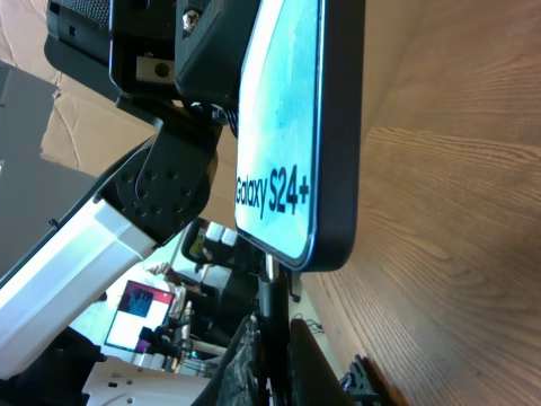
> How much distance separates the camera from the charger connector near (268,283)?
8.8 cm
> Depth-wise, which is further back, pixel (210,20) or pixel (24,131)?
pixel (24,131)
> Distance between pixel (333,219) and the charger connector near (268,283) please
3.8 cm
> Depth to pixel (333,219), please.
5.6 cm
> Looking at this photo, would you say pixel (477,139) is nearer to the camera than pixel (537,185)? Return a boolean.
false
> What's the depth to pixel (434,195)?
55.4 cm
